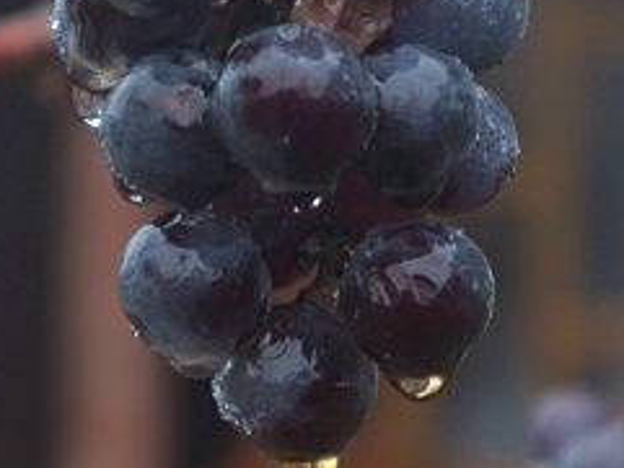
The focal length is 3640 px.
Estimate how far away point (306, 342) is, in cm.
33.0
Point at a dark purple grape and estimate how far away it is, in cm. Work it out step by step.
Pixel: (418, 301)
Endpoints: (415, 223), (418, 396)
Size in pixels = sqrt((418 - 415)^2 + (396 - 223)^2) = 173 px
Actual size: about 1.6 cm
Distance from the camera = focal length * actual size / size in pixels = 3640 * 1.6 / 173 = 33.7 cm
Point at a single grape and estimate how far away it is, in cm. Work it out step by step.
Pixel: (293, 107)
Endpoints: (270, 27), (319, 192)
Size in pixels = sqrt((319 - 270)^2 + (192 - 27)^2) = 172 px
Actual size: about 1.5 cm
Distance from the camera = focal length * actual size / size in pixels = 3640 * 1.5 / 172 = 31.7 cm
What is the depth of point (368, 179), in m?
0.331
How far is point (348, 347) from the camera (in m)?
0.331
